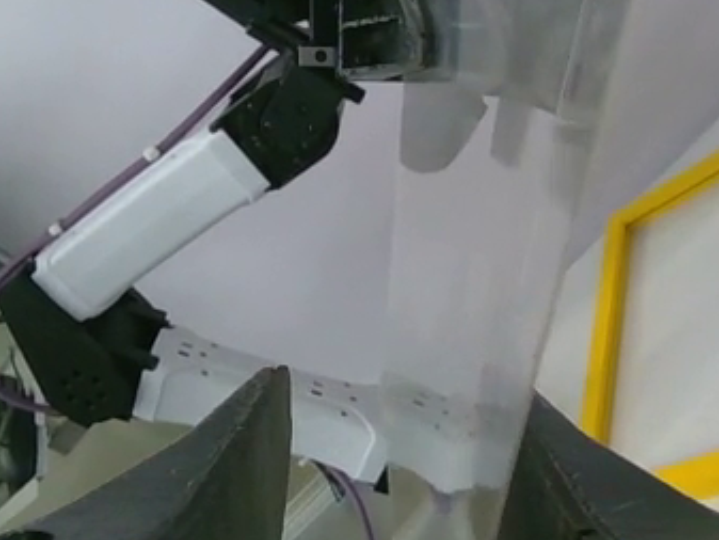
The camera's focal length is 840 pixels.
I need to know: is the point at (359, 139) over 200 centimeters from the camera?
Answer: no
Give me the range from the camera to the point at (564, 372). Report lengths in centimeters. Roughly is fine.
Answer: 78 centimeters
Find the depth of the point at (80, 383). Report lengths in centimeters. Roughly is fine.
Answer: 58 centimeters
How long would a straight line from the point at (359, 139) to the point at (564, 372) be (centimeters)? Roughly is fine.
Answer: 32 centimeters
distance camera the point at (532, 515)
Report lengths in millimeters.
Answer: 95 millimeters
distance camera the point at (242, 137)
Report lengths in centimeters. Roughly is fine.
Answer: 51 centimeters
